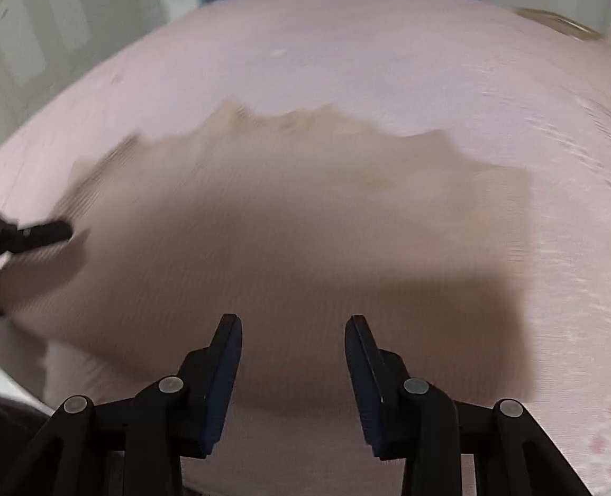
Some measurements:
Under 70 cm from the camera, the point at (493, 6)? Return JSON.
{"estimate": false}
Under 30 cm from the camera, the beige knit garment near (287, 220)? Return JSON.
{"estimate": true}
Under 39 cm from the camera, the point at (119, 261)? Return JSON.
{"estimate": true}
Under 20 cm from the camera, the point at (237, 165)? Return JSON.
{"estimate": false}
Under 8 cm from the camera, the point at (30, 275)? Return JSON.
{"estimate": false}
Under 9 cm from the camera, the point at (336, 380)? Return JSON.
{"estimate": false}
